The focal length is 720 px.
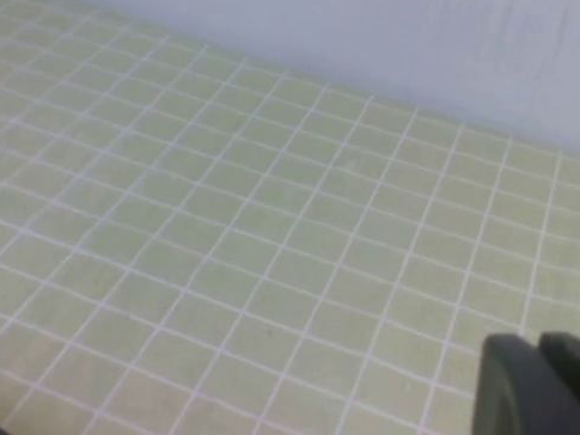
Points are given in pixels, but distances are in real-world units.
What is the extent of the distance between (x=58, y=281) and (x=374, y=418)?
0.872ft

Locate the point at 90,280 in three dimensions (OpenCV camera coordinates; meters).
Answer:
(-0.159, 0.050, 0.570)

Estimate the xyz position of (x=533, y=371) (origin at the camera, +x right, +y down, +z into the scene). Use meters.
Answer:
(0.034, 0.022, 0.103)

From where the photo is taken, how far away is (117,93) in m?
0.779

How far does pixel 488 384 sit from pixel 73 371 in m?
0.437

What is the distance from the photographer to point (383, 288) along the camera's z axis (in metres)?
0.604

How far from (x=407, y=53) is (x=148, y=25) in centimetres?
32.2

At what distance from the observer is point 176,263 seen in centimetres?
59.6

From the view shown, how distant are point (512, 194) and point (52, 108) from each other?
0.470 meters

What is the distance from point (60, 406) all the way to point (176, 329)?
10.3cm

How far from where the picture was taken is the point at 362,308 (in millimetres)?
583

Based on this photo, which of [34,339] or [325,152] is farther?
[325,152]

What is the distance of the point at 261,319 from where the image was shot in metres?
0.561

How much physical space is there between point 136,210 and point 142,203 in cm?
1.2

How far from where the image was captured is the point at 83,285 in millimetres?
566

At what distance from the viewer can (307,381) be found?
0.520 metres

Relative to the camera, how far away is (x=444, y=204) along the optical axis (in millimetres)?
702

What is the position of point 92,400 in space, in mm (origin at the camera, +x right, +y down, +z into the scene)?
(-135, 125, 486)

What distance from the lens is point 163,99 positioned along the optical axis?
78.2cm

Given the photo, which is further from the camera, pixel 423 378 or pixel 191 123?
pixel 191 123
